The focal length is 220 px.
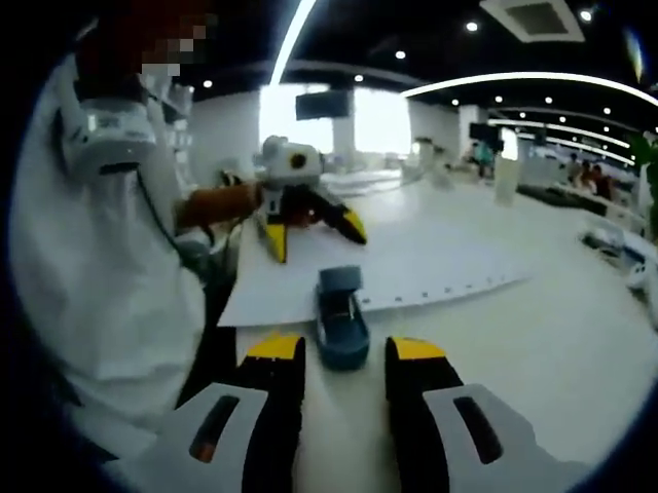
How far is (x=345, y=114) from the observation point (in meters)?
2.137

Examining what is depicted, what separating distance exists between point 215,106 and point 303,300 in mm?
4910

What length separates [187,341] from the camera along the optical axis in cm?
20.8

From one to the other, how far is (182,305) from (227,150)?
447.2cm

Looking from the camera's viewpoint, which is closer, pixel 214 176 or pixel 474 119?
pixel 214 176

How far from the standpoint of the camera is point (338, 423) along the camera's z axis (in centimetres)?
7.7

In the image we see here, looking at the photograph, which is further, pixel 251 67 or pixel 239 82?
pixel 239 82

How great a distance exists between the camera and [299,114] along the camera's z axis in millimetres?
2180

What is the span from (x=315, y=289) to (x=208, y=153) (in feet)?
15.339

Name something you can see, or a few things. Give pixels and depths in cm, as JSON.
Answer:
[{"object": "blue punch", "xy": [341, 320], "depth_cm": 12.1}]

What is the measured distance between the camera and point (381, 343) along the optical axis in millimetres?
127

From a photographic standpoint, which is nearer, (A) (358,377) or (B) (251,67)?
(A) (358,377)

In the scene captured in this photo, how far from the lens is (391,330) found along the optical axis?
5.45 inches

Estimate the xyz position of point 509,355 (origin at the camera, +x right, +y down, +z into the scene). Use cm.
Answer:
(11.0, 7.7, 9.6)

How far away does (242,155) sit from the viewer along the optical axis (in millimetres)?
3877

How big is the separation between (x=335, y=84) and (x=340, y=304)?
5191 mm

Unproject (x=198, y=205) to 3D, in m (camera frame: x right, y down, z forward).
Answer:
(-0.300, -0.069, 0.388)

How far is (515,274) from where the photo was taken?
179 mm
